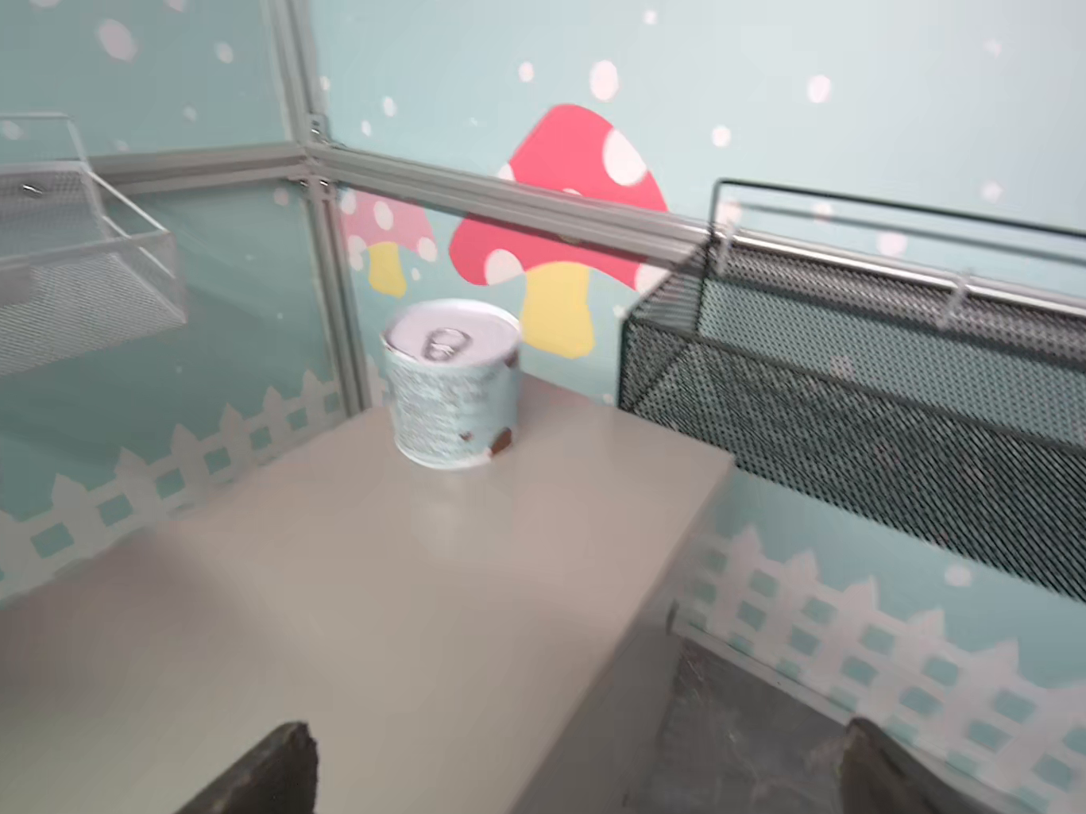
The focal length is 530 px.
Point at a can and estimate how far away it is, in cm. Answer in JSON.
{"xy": [454, 383], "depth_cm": 26.8}
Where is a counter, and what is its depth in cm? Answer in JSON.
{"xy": [321, 594], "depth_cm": 22.7}
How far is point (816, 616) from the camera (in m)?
0.586
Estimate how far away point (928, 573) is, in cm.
49.9
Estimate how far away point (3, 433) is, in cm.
52.2
